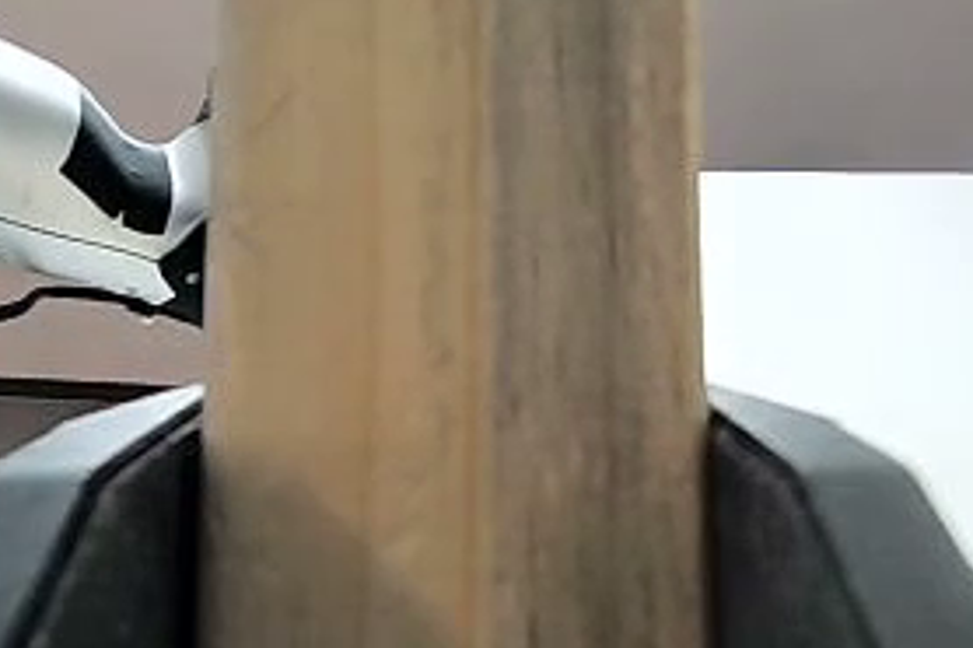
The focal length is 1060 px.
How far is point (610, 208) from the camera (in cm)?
9.0
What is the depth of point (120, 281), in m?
0.442
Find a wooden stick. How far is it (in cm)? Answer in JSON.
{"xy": [453, 597], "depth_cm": 8.3}
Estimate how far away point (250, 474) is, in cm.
8.7
